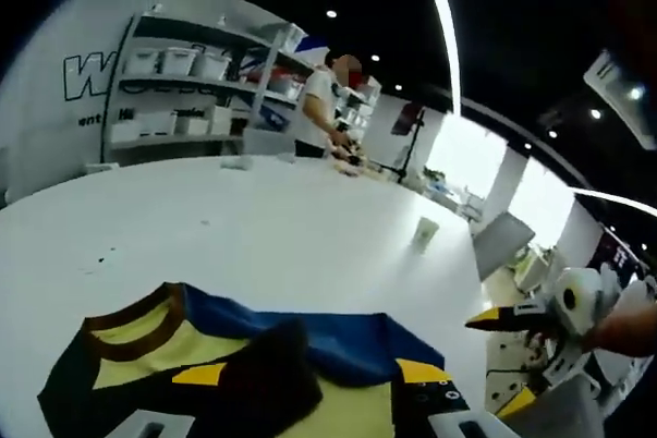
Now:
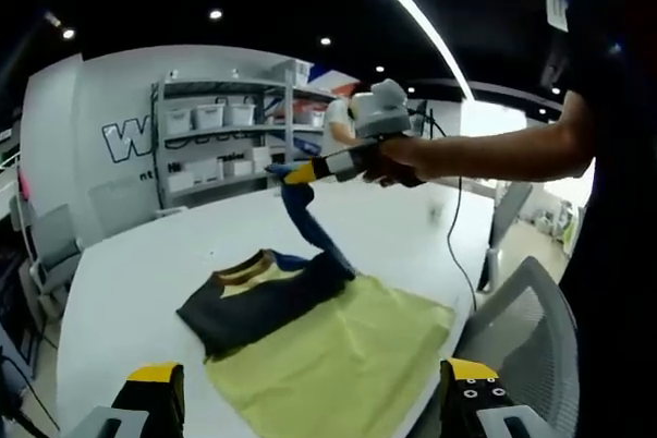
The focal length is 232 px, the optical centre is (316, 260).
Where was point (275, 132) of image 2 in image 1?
[243, 94]
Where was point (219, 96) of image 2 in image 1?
[198, 43]
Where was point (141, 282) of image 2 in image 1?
[12, 303]
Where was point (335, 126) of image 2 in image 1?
[310, 101]
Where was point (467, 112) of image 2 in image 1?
[448, 125]
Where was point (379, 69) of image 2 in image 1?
[375, 58]
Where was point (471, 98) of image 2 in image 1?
[457, 113]
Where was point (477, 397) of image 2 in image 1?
on the gripper
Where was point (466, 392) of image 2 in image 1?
on the gripper
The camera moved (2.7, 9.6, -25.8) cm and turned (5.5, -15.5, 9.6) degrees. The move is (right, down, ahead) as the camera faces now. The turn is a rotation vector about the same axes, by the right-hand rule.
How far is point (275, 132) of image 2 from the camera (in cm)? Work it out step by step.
In image 1: (243, 94)
Lens distortion: too large to triangulate
Estimated depth ≈ 295.4 cm
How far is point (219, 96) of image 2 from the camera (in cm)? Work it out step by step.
In image 1: (198, 43)
Lens distortion: too large to triangulate
Estimated depth ≈ 220.5 cm
